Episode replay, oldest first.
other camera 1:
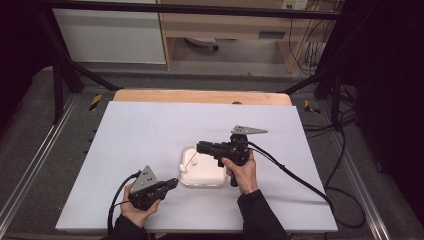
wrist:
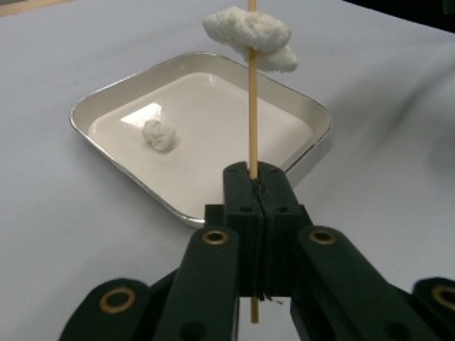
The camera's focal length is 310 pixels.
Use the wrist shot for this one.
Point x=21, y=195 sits 18.2 centimetres from the camera.
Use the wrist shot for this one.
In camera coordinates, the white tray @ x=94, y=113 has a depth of 22.9 centimetres.
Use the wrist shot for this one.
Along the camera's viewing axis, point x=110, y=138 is 22.0 centimetres out.
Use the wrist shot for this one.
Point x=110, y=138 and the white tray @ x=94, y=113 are 2.7 centimetres apart.
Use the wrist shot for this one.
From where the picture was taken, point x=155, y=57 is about 31.2 centimetres away.
